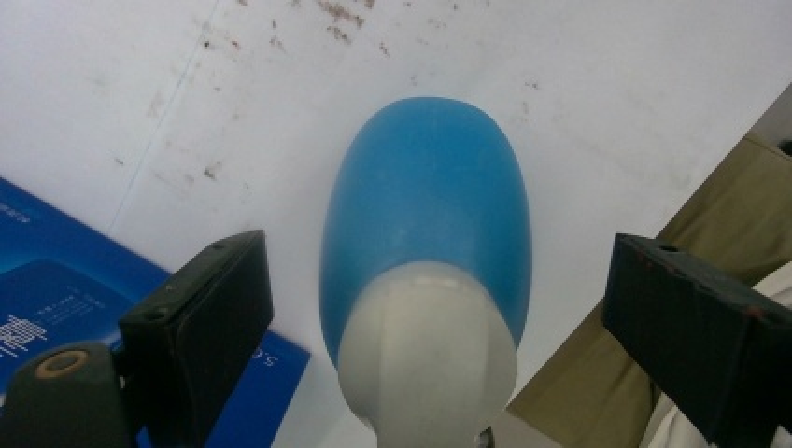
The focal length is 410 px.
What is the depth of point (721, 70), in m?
0.230
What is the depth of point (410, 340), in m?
0.065
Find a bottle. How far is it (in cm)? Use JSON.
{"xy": [424, 282], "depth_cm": 7.1}
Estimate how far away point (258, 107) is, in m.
0.242
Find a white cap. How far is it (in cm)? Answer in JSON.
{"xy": [426, 357], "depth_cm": 6.3}
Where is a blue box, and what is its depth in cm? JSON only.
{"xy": [75, 279], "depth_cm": 21.9}
